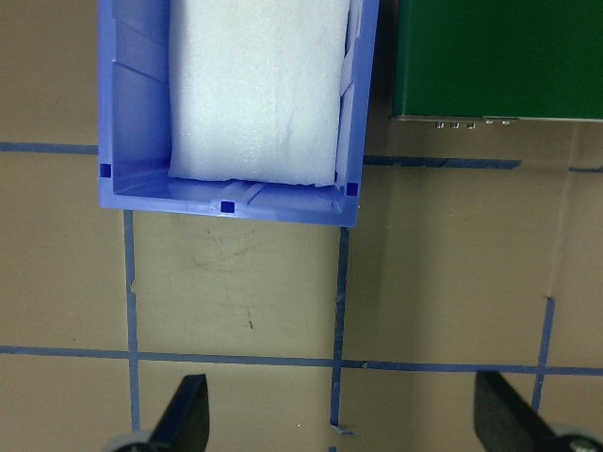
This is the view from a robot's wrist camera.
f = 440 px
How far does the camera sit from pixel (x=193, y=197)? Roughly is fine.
0.35 meters.
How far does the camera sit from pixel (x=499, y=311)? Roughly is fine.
0.50 meters.
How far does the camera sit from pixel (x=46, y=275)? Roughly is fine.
0.49 meters.
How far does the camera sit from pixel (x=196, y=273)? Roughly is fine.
0.49 meters.
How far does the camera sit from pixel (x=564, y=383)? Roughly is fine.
0.52 meters.
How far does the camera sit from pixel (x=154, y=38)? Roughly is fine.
0.38 meters.
